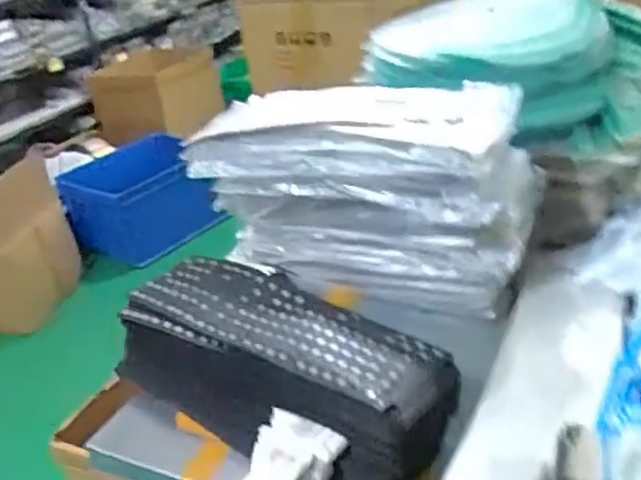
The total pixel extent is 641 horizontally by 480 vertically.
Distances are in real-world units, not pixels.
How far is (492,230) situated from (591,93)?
0.41 m

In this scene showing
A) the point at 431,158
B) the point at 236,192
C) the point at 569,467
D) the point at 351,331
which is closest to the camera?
the point at 569,467

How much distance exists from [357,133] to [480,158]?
0.16 metres

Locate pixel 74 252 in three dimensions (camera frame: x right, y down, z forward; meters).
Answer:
(-0.971, 0.052, 2.655)

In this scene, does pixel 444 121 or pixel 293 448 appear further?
pixel 444 121

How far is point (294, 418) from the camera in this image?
0.70 m

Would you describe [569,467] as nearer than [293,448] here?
Yes

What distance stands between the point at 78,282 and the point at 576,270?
86.31 inches

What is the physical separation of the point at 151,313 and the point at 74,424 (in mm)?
532

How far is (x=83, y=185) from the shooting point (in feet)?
8.84

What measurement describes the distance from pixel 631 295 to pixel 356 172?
1.305ft

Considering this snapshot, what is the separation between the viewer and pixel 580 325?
0.86 metres

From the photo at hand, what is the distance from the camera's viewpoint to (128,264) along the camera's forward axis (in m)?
2.64

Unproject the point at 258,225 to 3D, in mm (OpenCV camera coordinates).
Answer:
(-97, -22, 1035)

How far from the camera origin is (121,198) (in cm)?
262.2

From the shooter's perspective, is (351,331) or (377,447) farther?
(351,331)

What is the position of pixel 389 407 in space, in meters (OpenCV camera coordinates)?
(0.070, 0.169, 0.648)

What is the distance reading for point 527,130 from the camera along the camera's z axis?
105.7 centimetres

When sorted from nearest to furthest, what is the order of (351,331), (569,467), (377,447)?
1. (569,467)
2. (377,447)
3. (351,331)

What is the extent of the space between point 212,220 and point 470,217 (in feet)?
5.87

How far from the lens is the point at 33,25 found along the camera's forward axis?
263.5cm

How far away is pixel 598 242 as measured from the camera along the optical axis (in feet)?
3.04

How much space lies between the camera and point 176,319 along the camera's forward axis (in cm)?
82.5
